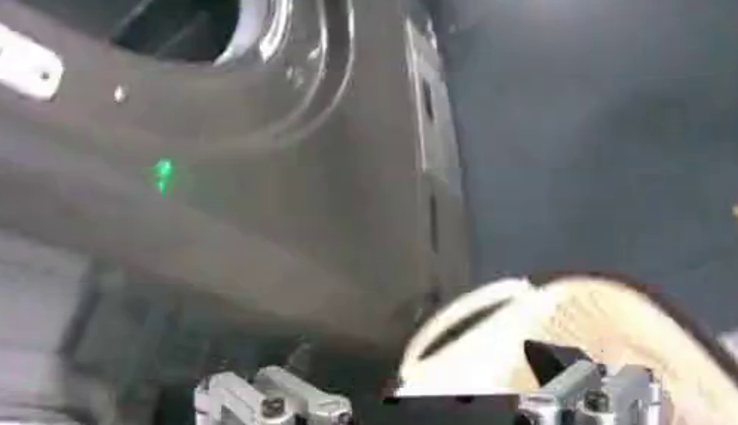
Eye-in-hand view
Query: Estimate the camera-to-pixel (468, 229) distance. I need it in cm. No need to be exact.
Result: 66 centimetres.
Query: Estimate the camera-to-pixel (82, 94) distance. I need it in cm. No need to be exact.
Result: 31 centimetres.
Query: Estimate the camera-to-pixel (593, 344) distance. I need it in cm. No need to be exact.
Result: 45 centimetres.
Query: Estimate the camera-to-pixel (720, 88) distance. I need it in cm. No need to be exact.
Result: 53 centimetres.
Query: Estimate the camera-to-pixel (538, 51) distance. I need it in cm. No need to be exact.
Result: 70 centimetres.
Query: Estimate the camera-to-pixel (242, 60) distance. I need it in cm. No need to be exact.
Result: 45 centimetres.
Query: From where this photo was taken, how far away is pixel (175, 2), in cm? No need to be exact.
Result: 67 centimetres.
